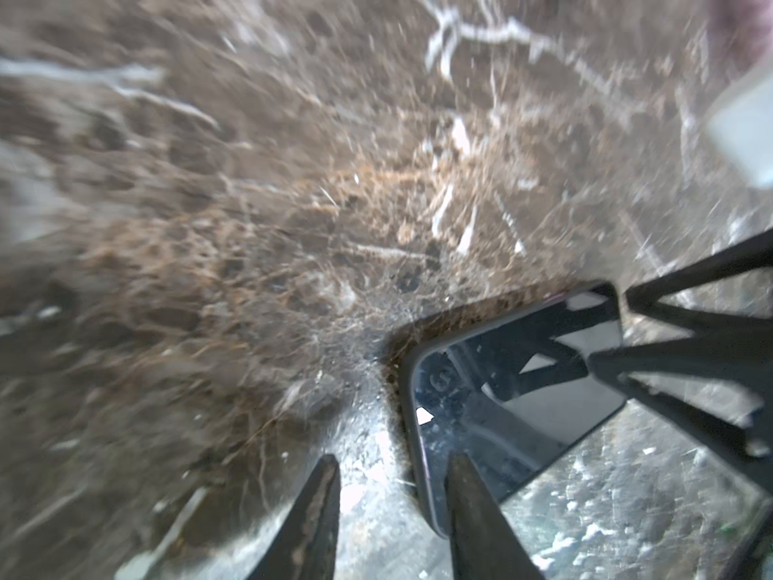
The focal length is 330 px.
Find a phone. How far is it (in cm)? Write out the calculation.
Pixel: (505, 397)
Endpoints: (490, 321), (544, 470)
Size in the image = sqrt((544 - 490)**2 + (470 - 321)**2) = 158 px
Actual size ~ 7.6 cm
Depth = focal length * actual size / size in the image = 330 * 7.6 / 158 = 15.9 cm
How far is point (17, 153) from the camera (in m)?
0.081
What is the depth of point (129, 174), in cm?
9.1
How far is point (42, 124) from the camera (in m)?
0.083
